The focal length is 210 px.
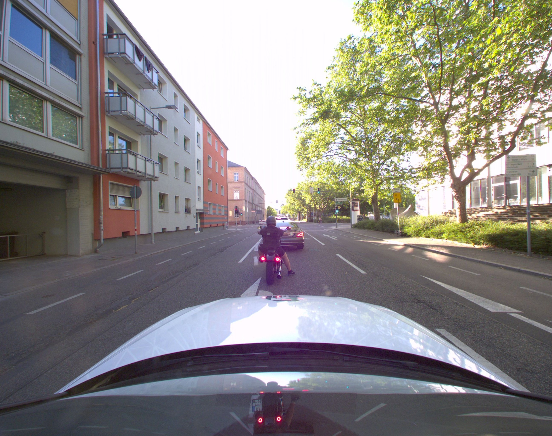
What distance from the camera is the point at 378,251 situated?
9276 millimetres

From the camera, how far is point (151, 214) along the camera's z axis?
13115 millimetres

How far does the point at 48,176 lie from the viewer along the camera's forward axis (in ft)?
27.0

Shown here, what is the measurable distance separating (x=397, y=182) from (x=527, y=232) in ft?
57.6

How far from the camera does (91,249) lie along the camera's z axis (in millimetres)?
9323

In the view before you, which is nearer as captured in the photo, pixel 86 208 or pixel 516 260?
pixel 516 260

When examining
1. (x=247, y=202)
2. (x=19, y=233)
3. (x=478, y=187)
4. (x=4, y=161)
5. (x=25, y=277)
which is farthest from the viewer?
(x=247, y=202)

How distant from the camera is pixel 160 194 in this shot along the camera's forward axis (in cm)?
1535

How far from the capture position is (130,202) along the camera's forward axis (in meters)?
12.3

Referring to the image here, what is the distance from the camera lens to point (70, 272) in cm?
652

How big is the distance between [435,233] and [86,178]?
18.0 metres

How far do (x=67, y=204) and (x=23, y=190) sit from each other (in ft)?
6.86

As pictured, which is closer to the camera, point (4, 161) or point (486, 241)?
point (4, 161)

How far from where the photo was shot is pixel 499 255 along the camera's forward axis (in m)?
7.54

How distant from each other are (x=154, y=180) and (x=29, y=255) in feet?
19.9

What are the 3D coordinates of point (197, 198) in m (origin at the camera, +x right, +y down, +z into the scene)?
(-8.29, -1.85, 20.70)

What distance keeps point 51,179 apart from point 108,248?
3669 mm

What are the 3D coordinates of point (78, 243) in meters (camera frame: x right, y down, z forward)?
(-8.66, 1.14, 8.88)

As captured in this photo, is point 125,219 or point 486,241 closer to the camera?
point 486,241

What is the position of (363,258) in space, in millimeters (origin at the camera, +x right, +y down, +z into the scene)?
(3088, 1530, 7643)

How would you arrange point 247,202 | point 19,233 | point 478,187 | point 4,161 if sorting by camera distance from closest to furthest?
point 4,161 → point 19,233 → point 478,187 → point 247,202

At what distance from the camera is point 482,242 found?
9287 mm

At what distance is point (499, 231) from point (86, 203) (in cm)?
1777
